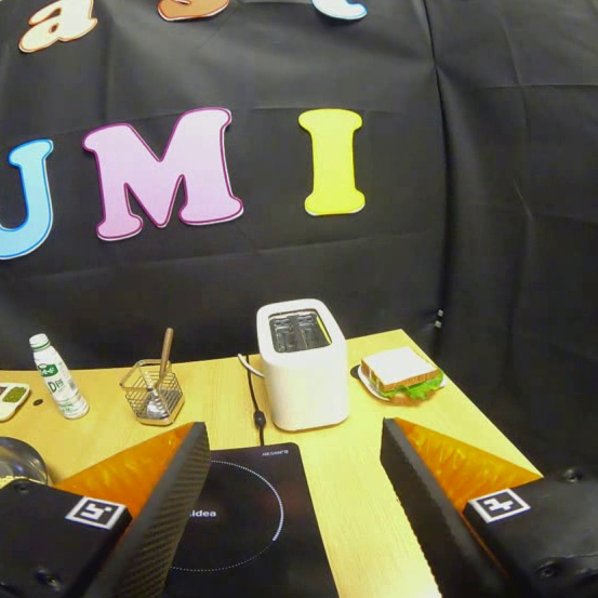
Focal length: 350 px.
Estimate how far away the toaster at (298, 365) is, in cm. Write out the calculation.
True size ≈ 12.2 cm
Edges: (262, 368), (347, 361)
Size in pixels = √((347 − 262)² + (368 − 361)²) = 85 px
Depth = focal length × true size ÷ size in pixels = 350 × 12.2 ÷ 85 = 50.2 cm
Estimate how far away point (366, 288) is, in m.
0.996
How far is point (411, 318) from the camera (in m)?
1.071
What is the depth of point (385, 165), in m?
0.908
